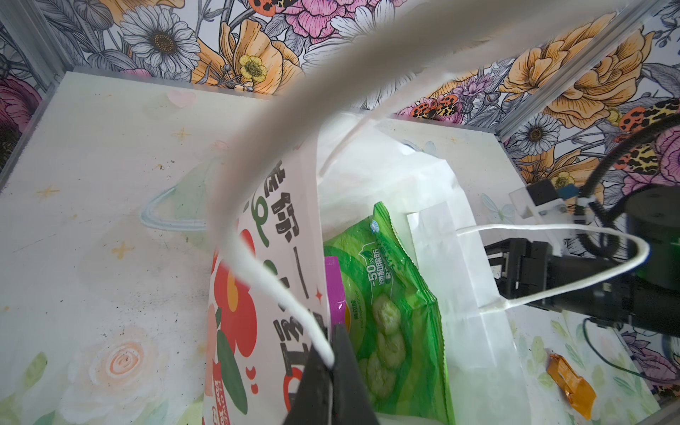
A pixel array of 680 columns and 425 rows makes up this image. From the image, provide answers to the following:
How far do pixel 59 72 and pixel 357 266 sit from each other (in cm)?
64.4

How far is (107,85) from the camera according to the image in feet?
1.486

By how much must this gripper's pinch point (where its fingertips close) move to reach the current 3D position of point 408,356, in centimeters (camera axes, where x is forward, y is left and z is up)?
(10.9, -6.6, -7.0)

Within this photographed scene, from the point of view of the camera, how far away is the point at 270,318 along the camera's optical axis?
0.387 ft

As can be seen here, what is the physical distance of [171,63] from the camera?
504 mm

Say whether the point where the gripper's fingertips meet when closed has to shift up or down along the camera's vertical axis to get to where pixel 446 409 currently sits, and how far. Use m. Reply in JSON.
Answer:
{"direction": "down", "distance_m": 0.089}

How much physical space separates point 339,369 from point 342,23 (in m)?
0.577

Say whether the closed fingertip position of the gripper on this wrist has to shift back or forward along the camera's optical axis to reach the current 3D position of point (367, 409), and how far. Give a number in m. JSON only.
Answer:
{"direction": "back", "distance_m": 0.035}

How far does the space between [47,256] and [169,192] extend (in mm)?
154

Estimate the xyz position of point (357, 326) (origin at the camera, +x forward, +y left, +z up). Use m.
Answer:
(0.261, -0.028, -0.124)

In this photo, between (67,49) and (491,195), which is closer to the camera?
(67,49)

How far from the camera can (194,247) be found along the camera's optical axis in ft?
1.189

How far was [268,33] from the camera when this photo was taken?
0.485 metres

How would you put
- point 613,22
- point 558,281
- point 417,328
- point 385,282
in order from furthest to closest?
point 613,22 → point 558,281 → point 385,282 → point 417,328

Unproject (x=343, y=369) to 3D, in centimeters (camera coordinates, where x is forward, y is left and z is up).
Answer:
(7.1, -0.3, -4.6)

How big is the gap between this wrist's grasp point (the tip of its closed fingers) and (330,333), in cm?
1.0

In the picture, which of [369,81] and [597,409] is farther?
[597,409]

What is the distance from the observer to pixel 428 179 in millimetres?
225

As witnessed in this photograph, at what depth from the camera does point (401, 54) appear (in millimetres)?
98

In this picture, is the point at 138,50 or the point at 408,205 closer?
the point at 408,205

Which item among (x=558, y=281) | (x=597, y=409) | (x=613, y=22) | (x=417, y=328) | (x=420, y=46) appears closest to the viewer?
(x=420, y=46)

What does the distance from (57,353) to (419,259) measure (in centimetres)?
41.0

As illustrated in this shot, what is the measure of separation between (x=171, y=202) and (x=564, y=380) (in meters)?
0.731

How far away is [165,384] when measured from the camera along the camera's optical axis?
0.282 m

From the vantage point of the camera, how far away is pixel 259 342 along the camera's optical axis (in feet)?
0.421

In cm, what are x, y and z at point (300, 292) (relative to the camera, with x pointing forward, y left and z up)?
(9.5, 1.2, -3.3)

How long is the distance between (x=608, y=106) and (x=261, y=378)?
950 mm
